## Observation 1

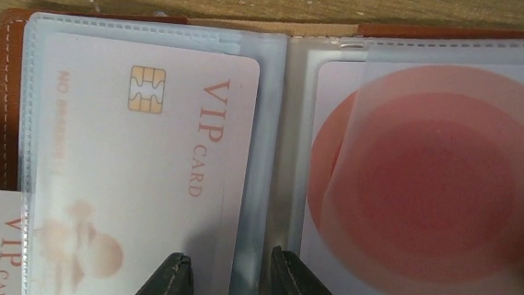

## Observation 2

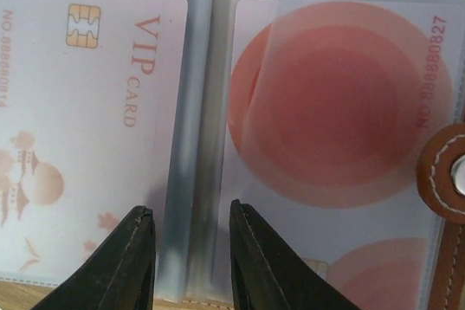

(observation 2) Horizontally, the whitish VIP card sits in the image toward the left.
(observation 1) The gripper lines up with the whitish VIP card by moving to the left.
